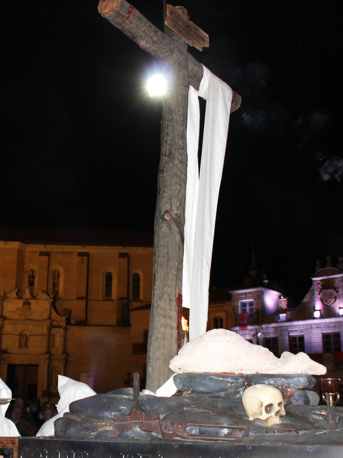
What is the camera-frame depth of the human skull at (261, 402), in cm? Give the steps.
Edge pixels: (242, 404), (284, 404)
Physical size across the line of sight ≈ 20.9 cm
Size in the image = 284 − 242 = 42 px
Focal length ≈ 490 px
Depth = focal length × physical size / size in the image = 490 × 20.9 / 42 = 243.8 cm
